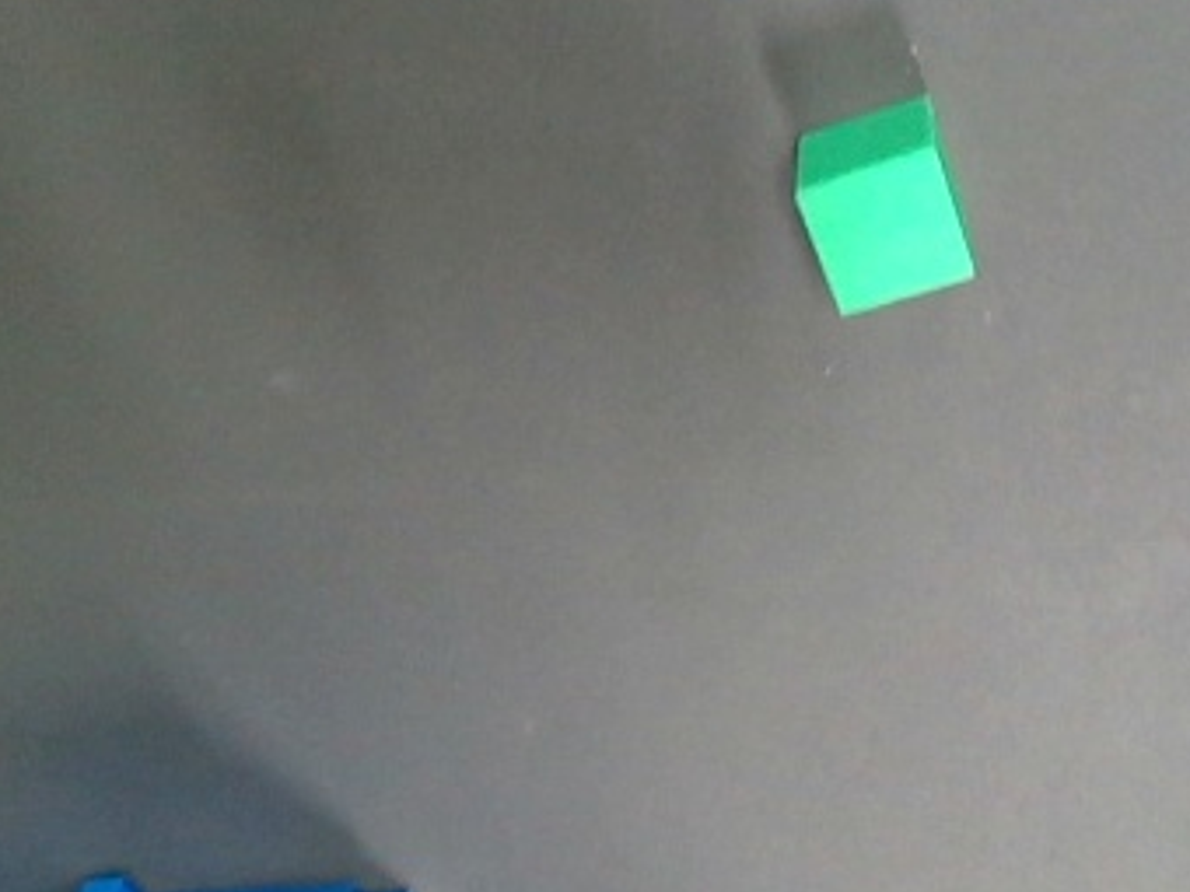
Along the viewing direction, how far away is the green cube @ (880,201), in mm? 327 mm
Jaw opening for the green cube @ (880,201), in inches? 1.4 in
